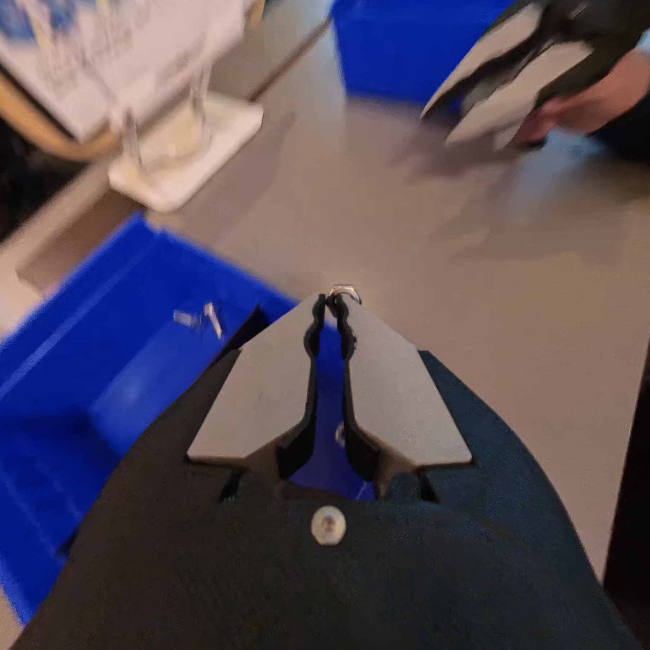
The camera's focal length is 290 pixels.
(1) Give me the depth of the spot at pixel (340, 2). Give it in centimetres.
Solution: 37.7 centimetres.
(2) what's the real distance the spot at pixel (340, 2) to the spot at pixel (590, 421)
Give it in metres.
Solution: 0.557 metres.
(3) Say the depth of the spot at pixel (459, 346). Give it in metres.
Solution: 0.271 metres.
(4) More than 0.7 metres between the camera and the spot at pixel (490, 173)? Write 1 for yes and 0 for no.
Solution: 0
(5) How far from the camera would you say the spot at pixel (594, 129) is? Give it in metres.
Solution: 0.278 metres.
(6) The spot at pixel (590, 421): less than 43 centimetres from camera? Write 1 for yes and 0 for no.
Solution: 1
